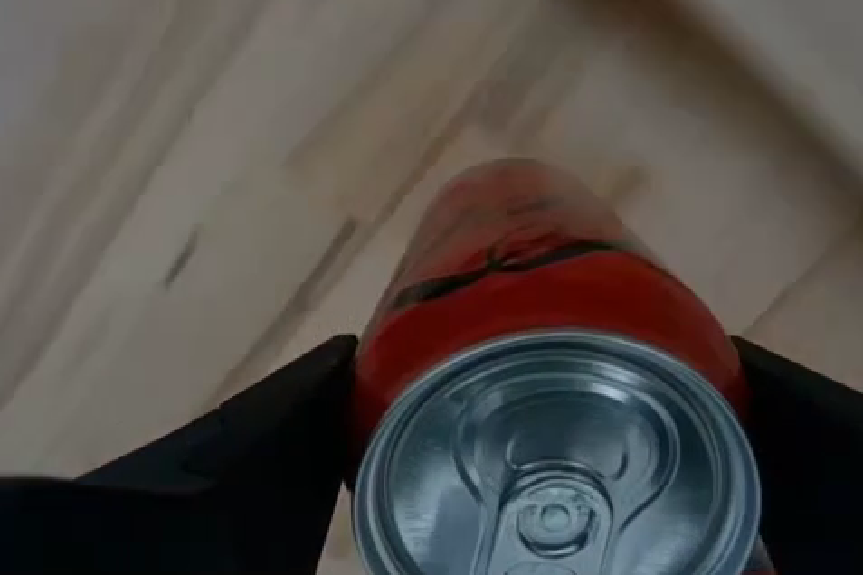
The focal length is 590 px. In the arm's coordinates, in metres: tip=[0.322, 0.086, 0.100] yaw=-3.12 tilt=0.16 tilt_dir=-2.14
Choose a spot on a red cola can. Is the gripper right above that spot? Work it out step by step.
Red cola can: pixel (556, 471)
Spot straight below the gripper: (536, 367)
Error right in the picture: about -0.004 m
Error up in the picture: about 0.000 m
Picture right, in the arm's axes = (cos(yaw), sin(yaw)) = (cos(-3.12), sin(-3.12)) = (-1.000, -0.022)
Picture up, in the arm's axes = (-sin(yaw), cos(yaw)) = (0.022, -1.000)
Move = error right * picture right + error up * picture up = -0.004 * (-1.000, -0.022) + 0.000 * (0.022, -1.000) = (0.004, 0.000) m
Target = tip + move = (0.322, 0.086) + (0.004, 0.000) = (0.326, 0.086) m
Distance to move = sqrt(0.004^2 + 0.000^2) = 0.004 m
Lined up (within 0.02 m)? 0.004 < 0.02, so yes
